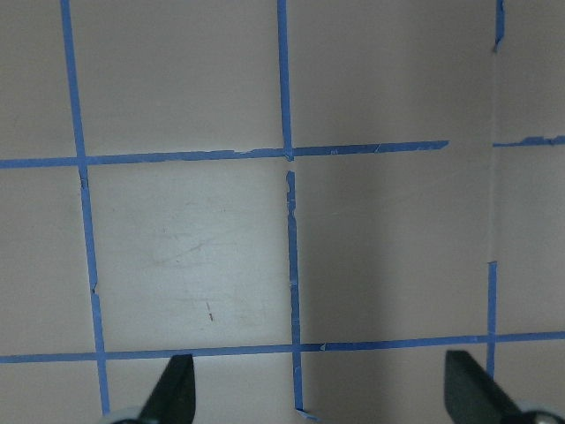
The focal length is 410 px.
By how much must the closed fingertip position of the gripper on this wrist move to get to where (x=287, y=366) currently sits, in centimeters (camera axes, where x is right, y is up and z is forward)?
(-1.1, -13.4, 34.7)

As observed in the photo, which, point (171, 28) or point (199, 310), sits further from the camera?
point (199, 310)

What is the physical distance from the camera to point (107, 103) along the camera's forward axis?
464 mm

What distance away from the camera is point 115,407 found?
0.513 m

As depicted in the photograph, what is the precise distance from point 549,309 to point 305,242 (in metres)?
0.313

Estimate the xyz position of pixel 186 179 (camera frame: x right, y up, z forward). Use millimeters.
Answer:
(-116, 37, 476)

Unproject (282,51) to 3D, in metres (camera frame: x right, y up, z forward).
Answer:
(-0.004, 0.179, 0.458)

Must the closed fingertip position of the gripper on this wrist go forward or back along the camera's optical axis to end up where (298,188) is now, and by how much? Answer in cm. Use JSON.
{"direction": "forward", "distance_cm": 31.8}

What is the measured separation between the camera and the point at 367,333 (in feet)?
1.651

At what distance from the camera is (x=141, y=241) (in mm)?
485

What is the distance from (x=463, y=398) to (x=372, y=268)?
1.200 ft

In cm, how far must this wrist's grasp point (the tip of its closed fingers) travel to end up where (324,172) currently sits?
33.4

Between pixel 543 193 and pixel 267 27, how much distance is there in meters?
0.374

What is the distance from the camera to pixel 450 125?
47.0cm

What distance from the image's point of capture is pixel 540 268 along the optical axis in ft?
1.621

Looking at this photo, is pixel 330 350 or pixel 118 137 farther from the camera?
pixel 330 350

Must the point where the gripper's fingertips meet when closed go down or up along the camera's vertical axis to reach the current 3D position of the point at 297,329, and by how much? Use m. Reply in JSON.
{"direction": "down", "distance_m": 0.087}

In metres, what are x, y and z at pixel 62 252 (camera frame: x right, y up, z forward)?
(-0.267, -0.049, 0.486)

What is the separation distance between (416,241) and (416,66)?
201mm

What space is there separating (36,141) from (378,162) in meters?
0.395

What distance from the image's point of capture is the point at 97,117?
46.6 centimetres

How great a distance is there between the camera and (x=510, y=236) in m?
0.488

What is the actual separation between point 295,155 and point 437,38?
0.673ft

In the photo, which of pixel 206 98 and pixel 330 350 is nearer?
pixel 206 98

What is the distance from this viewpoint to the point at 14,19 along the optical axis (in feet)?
1.478
